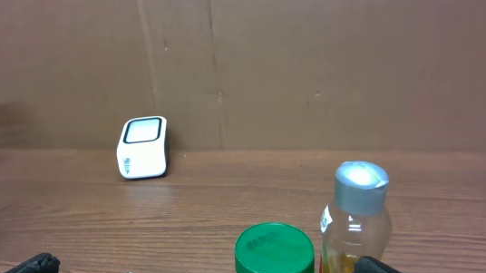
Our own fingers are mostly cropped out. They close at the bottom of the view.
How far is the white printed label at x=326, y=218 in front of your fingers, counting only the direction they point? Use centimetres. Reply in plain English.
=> Depth-wise, along the approach, the white printed label at x=326, y=218 lies in front of the fingers by 10 cm.
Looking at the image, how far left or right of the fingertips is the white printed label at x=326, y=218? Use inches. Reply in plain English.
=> The horizontal offset in the image from the tool tip to the white printed label at x=326, y=218 is 3 in to the right.
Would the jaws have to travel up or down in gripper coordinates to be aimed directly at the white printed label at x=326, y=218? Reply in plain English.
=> For pointing at the white printed label at x=326, y=218, the required vertical shift in the gripper frame is down.
